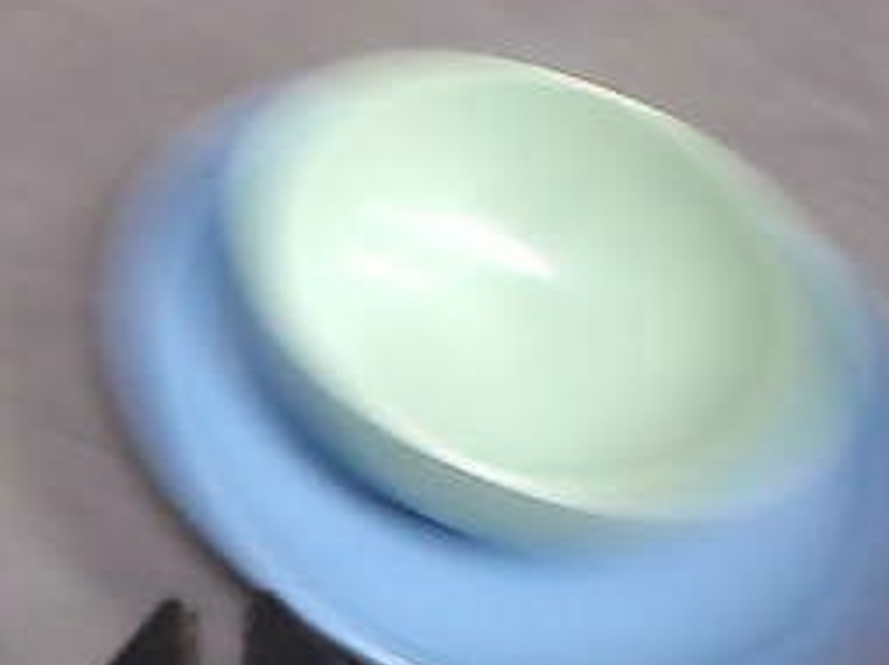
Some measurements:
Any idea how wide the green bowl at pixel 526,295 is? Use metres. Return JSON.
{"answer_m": 0.14}
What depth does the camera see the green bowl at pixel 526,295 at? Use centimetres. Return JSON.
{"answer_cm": 45}
